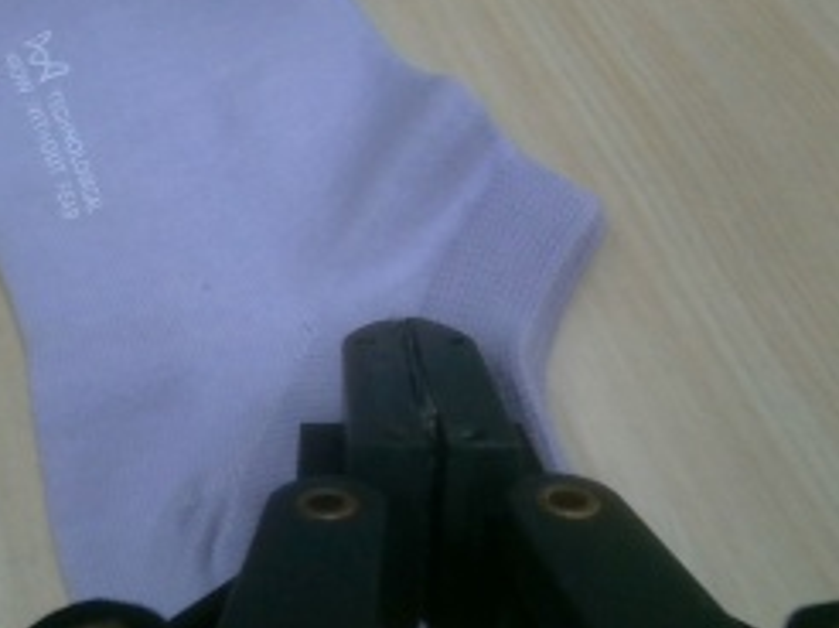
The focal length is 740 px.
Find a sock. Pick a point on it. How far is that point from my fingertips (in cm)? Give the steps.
Where the fingertips would meet: pixel (391, 374), depth ≈ 11.2 cm
Sock: pixel (247, 189), depth ≈ 13.3 cm
Ahead = object depth - fingertip depth = 13.3 - 11.2 = 2.1 cm
Right of the fingertips ≈ -2.4 cm
Down from the fingertips ≈ -3.2 cm
Straight-line distance = √(ahead² + right² + down²) = √(2.1² + (-2.4)² + (-3.2)²) = 4.5 cm
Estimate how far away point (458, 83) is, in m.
0.140
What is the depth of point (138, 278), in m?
0.126
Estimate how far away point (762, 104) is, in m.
0.138
